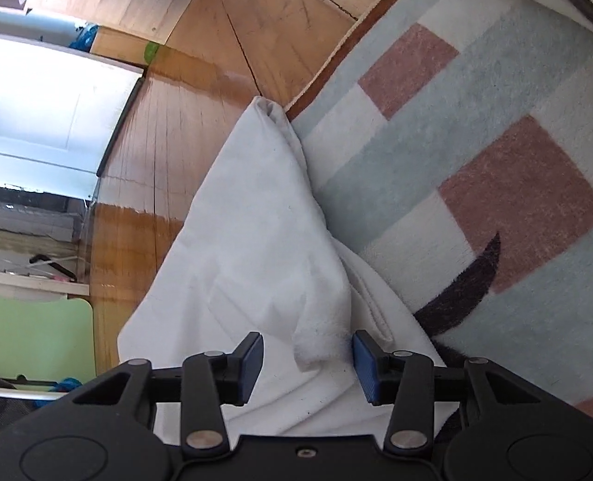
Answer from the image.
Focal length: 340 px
Q1. distance camera the wooden floor at pixel (182, 125)
[a] 592 mm
[b] 991 mm
A1. a

Q2. distance camera the rug at pixel (519, 149)
[a] 144 mm
[b] 92 mm
A2. a

Q3. distance camera the spot at pixel (315, 341)
[a] 319 mm
[b] 146 mm
A3. b

Q4. distance camera the spot at pixel (530, 252)
[a] 268 mm
[b] 66 mm
[c] 133 mm
[d] 542 mm
A4. c

Q5. distance camera the spot at pixel (452, 389)
[a] 83 mm
[b] 142 mm
A5. a

Q6. distance camera the spot at pixel (219, 98)
[a] 475 mm
[b] 125 mm
[c] 244 mm
[d] 924 mm
A6. a

